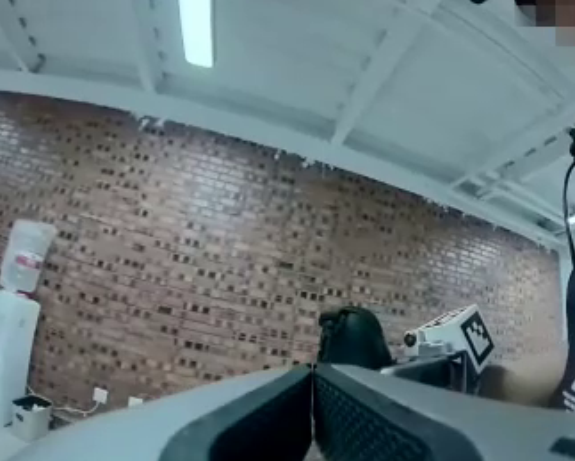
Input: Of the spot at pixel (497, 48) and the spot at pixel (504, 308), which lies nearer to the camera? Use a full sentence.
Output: Of the spot at pixel (497, 48) and the spot at pixel (504, 308), the one in front from the camera's view is the spot at pixel (497, 48).
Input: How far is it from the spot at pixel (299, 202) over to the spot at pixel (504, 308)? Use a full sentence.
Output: The spot at pixel (299, 202) and the spot at pixel (504, 308) are 237 cm apart.
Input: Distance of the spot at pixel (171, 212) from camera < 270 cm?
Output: yes
